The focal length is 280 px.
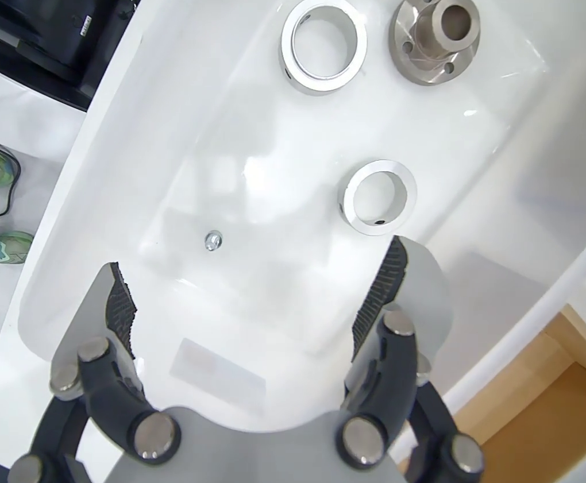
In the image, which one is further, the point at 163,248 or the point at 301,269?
the point at 301,269

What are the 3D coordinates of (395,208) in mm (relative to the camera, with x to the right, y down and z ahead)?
(69, -23, 200)

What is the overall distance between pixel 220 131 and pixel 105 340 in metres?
0.140

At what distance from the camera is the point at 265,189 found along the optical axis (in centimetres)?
18.8

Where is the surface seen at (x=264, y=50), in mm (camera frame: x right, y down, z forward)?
(-18, -114, 163)

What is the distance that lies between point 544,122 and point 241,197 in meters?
0.224

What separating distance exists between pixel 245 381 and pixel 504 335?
14.3cm

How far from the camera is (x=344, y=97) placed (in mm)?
179

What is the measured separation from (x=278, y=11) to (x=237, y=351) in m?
0.241

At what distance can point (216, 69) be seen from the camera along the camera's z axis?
16.1 cm

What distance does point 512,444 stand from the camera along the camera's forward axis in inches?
11.27

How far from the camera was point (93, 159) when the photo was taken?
9.2 cm

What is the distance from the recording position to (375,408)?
2.60 inches

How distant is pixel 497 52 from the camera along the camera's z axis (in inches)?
7.30

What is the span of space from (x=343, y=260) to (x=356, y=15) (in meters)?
0.154

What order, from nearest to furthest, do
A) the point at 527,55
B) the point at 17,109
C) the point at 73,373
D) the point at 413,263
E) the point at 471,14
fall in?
the point at 73,373
the point at 413,263
the point at 471,14
the point at 527,55
the point at 17,109

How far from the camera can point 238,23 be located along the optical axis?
0.156m

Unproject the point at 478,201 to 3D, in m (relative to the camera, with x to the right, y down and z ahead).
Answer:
(0.137, -0.030, 0.216)

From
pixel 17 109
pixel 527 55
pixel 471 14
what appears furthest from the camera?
pixel 17 109

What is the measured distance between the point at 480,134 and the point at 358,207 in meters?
0.098

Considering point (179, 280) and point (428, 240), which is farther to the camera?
point (428, 240)

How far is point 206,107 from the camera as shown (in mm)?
167
